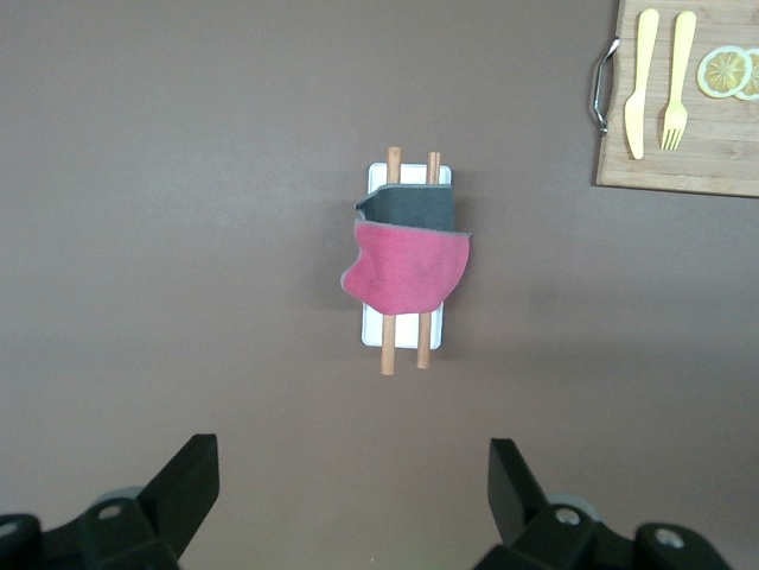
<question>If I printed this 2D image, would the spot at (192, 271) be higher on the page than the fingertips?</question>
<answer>yes</answer>
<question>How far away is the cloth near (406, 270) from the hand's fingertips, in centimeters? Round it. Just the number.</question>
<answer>33</answer>
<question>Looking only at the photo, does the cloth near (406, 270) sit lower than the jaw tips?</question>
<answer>no</answer>
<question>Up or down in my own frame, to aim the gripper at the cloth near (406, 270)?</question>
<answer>up</answer>
